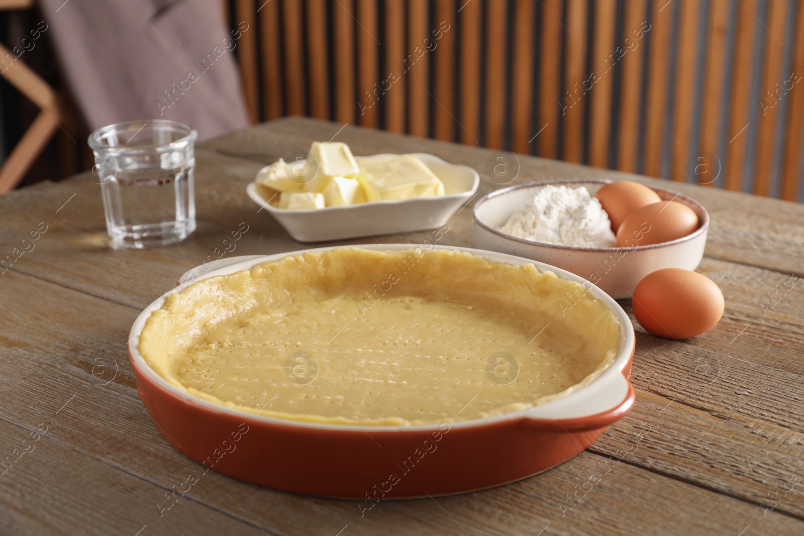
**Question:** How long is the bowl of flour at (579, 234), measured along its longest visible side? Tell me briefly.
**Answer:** Maybe 16 cm.

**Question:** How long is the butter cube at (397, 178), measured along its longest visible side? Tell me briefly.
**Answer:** Maybe 6 cm.

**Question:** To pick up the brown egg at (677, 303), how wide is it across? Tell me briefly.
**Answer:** I'd estimate 4 cm.

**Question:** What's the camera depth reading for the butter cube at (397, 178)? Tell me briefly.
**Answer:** Approximately 87 cm.

